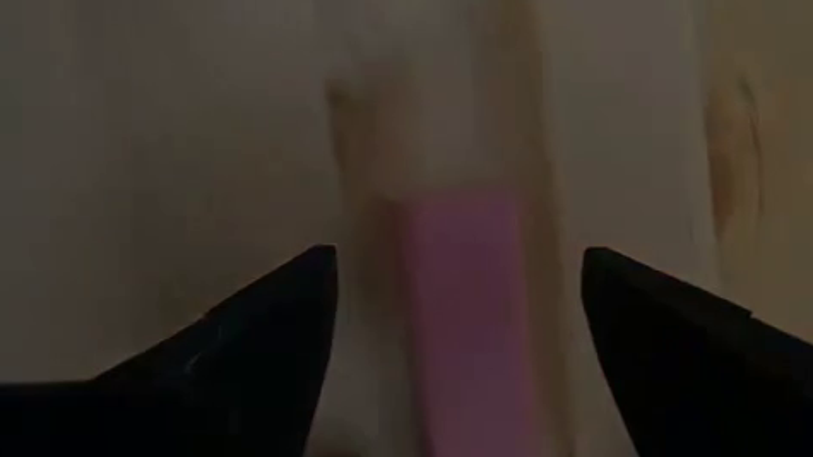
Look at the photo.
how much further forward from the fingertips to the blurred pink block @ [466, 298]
1.2 cm

